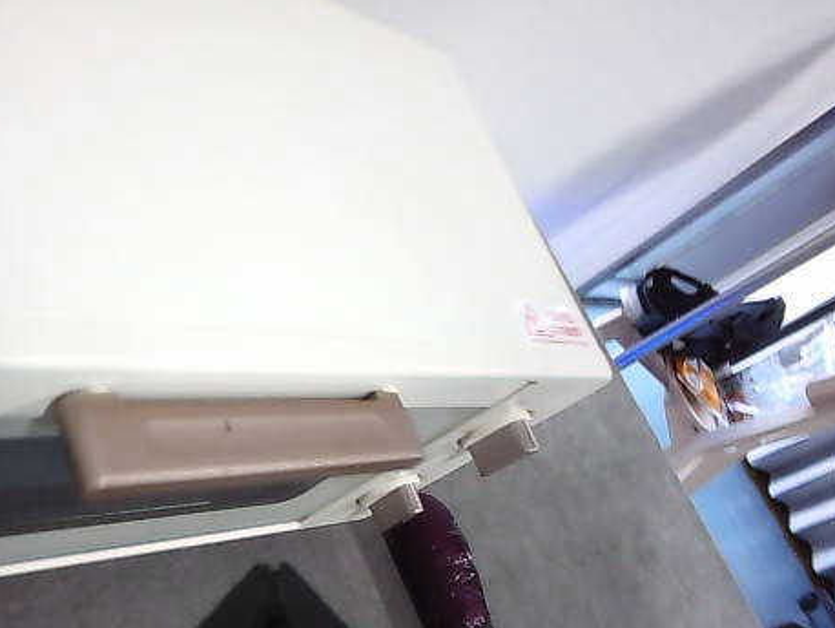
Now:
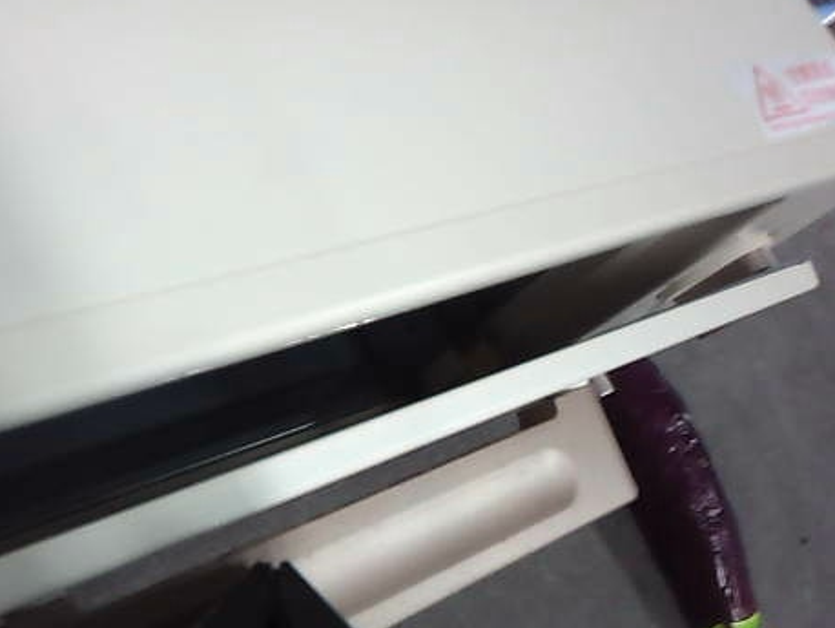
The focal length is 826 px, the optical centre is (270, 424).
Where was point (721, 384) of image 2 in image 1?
[497, 548]
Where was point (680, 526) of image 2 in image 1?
out of view
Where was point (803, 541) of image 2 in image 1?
out of view
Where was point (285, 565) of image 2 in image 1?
on the gripper
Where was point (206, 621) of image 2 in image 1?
on the gripper
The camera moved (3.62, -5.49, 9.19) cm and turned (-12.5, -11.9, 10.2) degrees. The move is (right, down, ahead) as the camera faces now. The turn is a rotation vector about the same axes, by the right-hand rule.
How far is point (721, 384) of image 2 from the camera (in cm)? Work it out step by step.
In image 1: (497, 548)
Lens distortion: small
With the camera's turn undone = (497, 548) rotated by (12.5, 11.9, -10.2) degrees = (698, 308)
Disparity in y = 308 - 384 = -76 px
Pixels from centre = 308 - 424 = -116 px
Depth = (focal length * move down - pixels from centre * move ahead) / disparity = (826 * (-5.49) - (-116) * 9.19) / (-76) = (-4534.74 - (-1066.04)) / (-76) = -3468.7 / (-76) = 45.6 cm
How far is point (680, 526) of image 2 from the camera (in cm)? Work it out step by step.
In image 1: out of view, so can't triangulate
Depth by eye ≈ 37.8 cm
